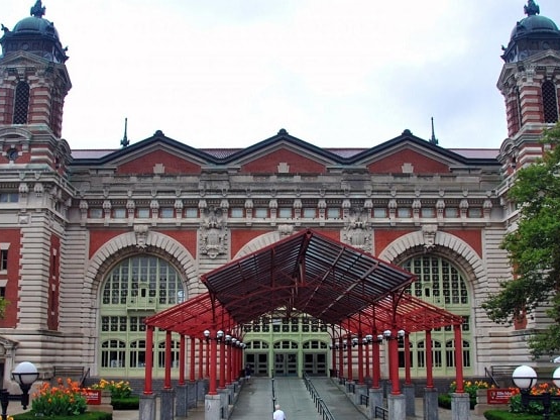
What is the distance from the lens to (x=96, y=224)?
55251 mm

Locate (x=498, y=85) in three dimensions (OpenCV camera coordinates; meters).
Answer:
(17.65, -10.04, 58.07)

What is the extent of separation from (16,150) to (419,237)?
98.9 ft

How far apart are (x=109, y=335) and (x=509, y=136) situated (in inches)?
1347

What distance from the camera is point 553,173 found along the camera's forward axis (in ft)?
126

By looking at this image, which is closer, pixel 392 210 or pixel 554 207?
pixel 554 207

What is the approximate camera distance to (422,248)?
181 ft

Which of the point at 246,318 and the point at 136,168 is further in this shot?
the point at 136,168

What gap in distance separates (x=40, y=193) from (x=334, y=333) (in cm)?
2350

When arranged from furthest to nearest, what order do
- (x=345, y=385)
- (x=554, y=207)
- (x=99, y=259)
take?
(x=99, y=259), (x=345, y=385), (x=554, y=207)

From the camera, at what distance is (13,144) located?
52110mm

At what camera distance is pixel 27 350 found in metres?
47.6

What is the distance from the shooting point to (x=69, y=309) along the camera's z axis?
5401cm

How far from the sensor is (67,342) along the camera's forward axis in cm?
5338

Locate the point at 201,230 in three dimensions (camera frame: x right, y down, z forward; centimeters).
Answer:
(-592, 156, 5467)

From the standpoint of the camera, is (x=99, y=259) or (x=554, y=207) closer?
(x=554, y=207)

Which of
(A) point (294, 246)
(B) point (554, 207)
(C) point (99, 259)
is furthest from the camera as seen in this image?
(C) point (99, 259)

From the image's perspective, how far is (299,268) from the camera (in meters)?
31.6

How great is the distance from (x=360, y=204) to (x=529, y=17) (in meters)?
19.6

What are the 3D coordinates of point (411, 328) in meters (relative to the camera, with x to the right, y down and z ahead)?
(6.38, 5.77, 35.15)

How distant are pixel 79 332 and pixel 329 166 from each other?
22.9m

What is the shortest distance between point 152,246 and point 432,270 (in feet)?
70.5

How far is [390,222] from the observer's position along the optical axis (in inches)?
2156
